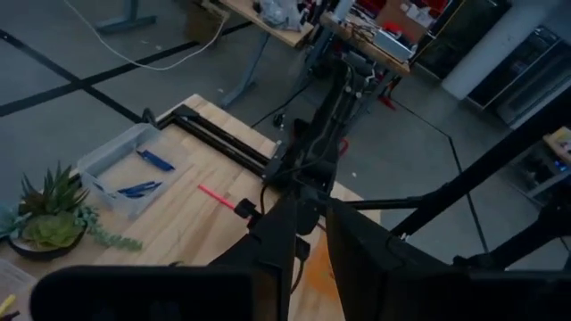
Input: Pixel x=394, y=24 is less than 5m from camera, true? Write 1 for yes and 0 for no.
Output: 1
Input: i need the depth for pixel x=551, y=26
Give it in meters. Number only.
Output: 4.944
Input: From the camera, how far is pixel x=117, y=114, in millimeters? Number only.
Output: 1940
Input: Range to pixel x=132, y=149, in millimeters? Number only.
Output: 696
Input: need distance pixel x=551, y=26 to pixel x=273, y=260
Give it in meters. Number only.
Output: 7.094
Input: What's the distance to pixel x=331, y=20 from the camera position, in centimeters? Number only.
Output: 212.8
